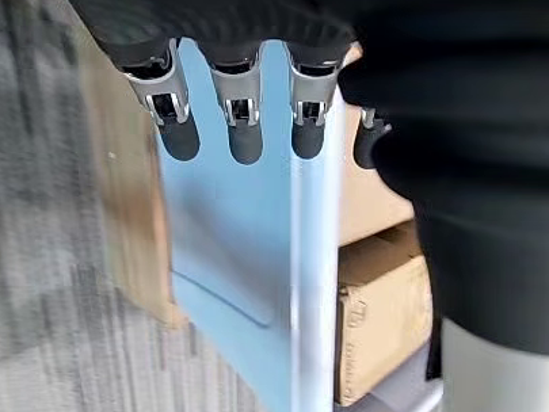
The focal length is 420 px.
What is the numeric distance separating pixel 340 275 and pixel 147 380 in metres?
0.50

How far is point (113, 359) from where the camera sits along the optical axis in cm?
65.1

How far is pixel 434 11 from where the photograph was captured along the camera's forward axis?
5.5 centimetres

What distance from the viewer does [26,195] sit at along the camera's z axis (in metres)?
0.53

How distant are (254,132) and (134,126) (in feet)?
1.05

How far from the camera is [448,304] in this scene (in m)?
0.07

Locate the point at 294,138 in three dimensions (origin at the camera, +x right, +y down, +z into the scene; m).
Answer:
(0.008, -0.027, 0.178)

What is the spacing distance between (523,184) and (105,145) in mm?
542

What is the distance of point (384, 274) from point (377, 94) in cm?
32.2

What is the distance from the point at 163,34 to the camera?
0.310 ft

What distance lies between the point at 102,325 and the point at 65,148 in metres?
0.27

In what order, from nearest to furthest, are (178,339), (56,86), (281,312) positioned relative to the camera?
(281,312)
(56,86)
(178,339)

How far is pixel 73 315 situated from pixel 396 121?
0.64 m

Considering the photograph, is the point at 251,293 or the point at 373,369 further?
the point at 373,369

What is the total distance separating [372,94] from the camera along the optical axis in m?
0.07

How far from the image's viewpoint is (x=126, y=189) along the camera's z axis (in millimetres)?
509

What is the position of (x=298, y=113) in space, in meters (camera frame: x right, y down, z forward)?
(0.009, -0.034, 0.161)

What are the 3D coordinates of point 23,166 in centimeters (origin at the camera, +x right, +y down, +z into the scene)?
(-30.9, -4.8, 52.6)

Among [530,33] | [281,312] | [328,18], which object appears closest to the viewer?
[530,33]

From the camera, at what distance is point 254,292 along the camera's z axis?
1.125 ft

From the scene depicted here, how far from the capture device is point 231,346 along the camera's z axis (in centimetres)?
40.0

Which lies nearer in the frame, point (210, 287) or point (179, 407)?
point (210, 287)

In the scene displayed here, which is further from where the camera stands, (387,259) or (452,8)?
(387,259)
